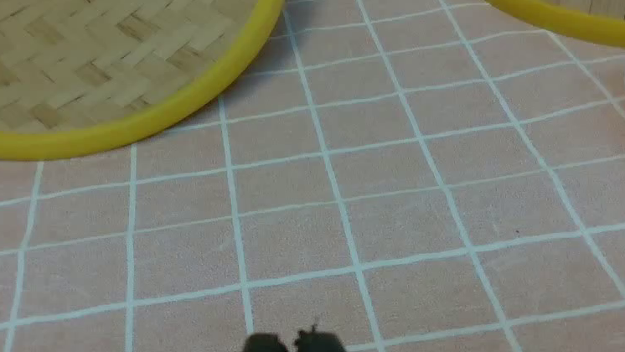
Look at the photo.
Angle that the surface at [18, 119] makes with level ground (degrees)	4°
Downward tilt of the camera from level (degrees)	41°
